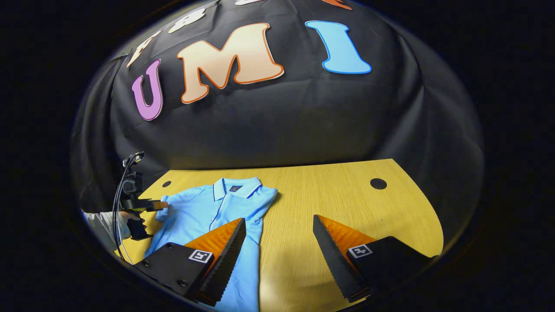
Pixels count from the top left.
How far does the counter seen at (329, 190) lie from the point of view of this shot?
36.9 cm
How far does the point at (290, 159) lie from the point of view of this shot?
51.2 cm
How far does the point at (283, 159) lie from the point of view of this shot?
51.5 cm
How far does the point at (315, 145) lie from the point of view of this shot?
47.1 cm
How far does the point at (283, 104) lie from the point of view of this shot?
39.4 cm
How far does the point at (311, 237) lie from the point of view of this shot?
24.4 cm
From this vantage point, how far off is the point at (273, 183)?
45.0 cm
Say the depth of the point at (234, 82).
35.4 cm
